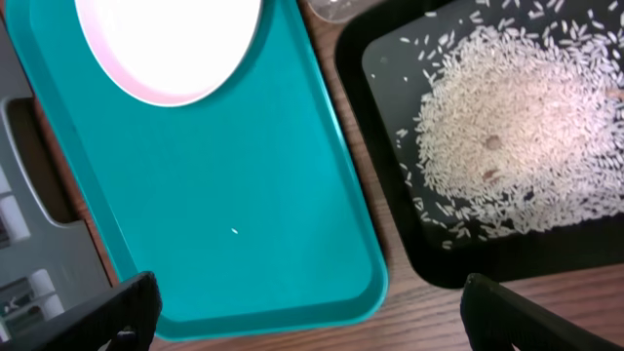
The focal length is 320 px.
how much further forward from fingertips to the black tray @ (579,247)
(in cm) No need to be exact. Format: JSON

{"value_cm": 9}

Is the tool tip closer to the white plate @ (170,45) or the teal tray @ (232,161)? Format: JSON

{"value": "teal tray"}

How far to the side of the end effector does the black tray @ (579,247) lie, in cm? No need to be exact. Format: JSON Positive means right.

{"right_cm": 17}

